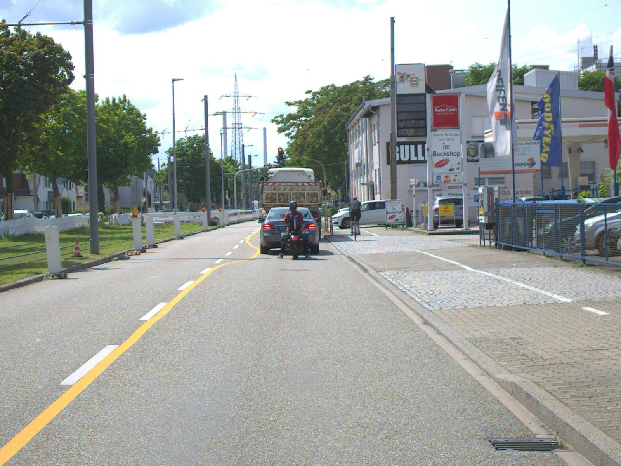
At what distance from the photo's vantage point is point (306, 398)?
1050 centimetres

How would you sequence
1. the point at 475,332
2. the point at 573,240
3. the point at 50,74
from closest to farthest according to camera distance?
1. the point at 475,332
2. the point at 573,240
3. the point at 50,74

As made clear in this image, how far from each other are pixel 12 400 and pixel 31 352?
3668 mm

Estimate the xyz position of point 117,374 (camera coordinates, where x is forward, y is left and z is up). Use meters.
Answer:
(11.88, 1.72, -1.25)

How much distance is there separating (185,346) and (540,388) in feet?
15.8

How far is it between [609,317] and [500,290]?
5045 mm

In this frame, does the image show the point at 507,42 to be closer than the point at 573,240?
No

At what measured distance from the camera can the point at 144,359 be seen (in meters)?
12.9

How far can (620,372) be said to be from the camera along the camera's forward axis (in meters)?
11.4

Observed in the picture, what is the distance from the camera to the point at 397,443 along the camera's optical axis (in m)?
8.80

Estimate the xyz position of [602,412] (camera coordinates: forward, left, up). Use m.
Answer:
(9.30, -2.04, -1.24)

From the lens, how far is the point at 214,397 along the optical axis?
10.6m

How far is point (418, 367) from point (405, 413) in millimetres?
2785

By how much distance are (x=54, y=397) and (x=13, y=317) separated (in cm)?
855

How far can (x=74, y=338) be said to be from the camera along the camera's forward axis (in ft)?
50.0

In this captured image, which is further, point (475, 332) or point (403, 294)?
point (403, 294)

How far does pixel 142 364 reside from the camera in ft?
41.3

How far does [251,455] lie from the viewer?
8.21m

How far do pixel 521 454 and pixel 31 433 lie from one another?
3354 mm

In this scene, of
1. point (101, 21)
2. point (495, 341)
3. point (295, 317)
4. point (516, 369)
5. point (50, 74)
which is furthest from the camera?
point (50, 74)

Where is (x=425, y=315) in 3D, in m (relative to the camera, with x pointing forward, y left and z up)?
(18.26, -1.59, -1.13)

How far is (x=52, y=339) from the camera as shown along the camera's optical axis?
49.7ft

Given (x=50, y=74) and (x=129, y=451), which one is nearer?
(x=129, y=451)
